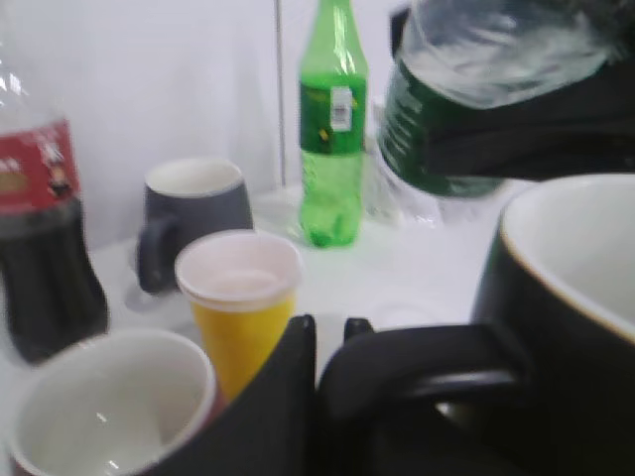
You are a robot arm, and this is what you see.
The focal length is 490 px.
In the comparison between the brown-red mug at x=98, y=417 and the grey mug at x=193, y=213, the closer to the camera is the brown-red mug.
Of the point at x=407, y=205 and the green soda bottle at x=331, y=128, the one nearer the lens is the green soda bottle at x=331, y=128.
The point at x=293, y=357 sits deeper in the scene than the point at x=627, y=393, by 3.1 centimetres.
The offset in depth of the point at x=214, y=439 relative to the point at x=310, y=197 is -38.5 centimetres.
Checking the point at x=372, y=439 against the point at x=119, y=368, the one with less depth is the point at x=372, y=439.
